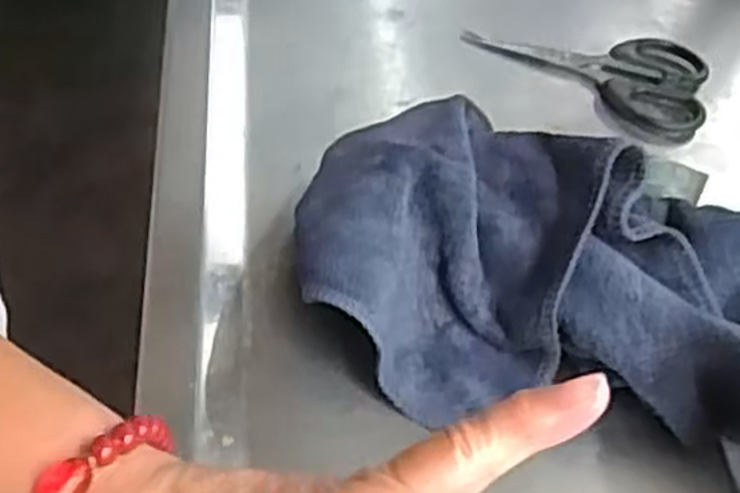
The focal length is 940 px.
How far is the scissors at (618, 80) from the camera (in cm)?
52.5
